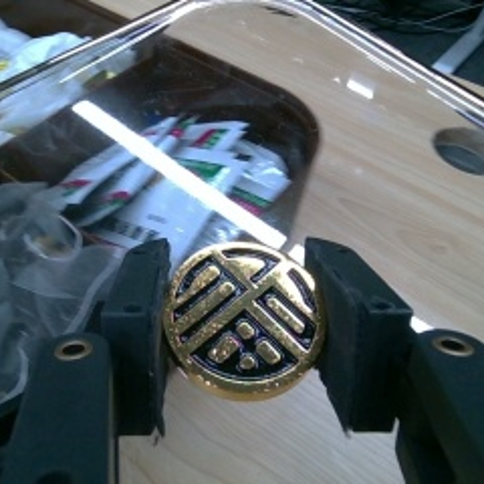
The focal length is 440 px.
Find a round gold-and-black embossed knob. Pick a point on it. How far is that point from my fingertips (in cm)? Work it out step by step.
Where the fingertips would meet: pixel (235, 267), depth ≈ 11.2 cm
Round gold-and-black embossed knob: pixel (245, 327), depth ≈ 8.3 cm
Forward = object depth - fingertip depth = 8.3 - 11.2 = -2.9 cm
Right of the fingertips ≈ 0.0 cm
Down from the fingertips ≈ 1.0 cm
Total distance = √(forward² + right² + down²) = √((-2.9)² + 0.0² + 1.0²) = 3.1 cm
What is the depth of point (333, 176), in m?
0.284
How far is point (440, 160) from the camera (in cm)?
29.6
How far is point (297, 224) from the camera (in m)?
0.258
